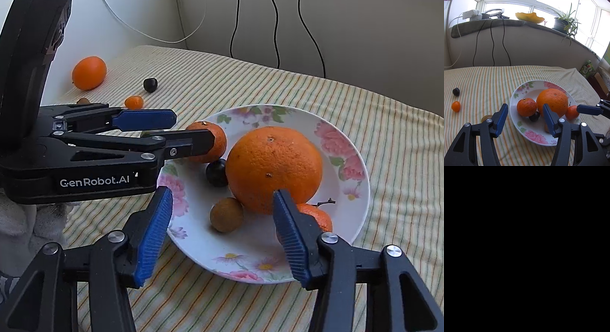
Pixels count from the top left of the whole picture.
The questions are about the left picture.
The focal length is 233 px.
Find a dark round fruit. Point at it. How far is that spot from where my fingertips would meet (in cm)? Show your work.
Where the fingertips would meet: pixel (222, 197), depth ~ 12.9 cm
Dark round fruit: pixel (217, 173), depth ~ 20.0 cm
Forward = object depth - fingertip depth = 20.0 - 12.9 = 7.1 cm
Right of the fingertips ~ -0.4 cm
Down from the fingertips ~ -0.3 cm
Distance = sqrt(forward**2 + right**2 + down**2) = sqrt(7.1**2 + (-0.4)**2 + (-0.3)**2) = 7.1 cm
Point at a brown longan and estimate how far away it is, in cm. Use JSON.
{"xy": [226, 214], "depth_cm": 16.3}
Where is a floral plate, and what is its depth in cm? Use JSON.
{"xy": [203, 234], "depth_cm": 16.0}
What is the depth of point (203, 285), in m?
0.148
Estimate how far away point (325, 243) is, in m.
0.070
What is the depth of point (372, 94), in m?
0.280
